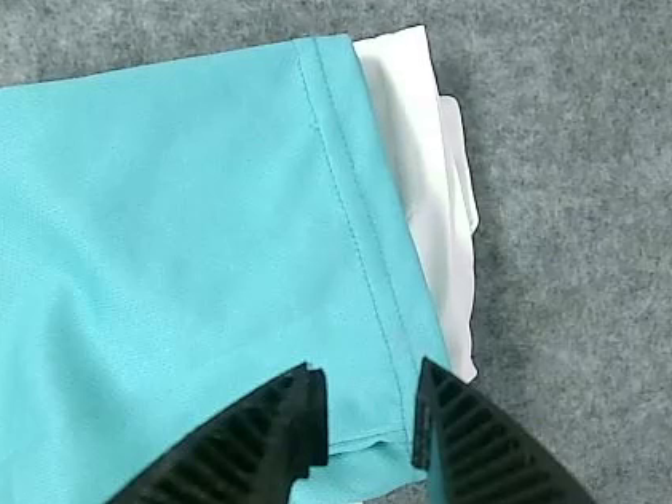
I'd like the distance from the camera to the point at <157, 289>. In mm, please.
roughly 225mm
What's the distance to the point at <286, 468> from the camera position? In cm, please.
roughly 11.6cm
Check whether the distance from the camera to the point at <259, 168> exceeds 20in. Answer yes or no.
no
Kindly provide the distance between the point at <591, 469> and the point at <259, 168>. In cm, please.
roughly 17.4cm
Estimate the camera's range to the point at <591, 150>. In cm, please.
roughly 28.3cm
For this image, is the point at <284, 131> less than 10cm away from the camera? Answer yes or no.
no
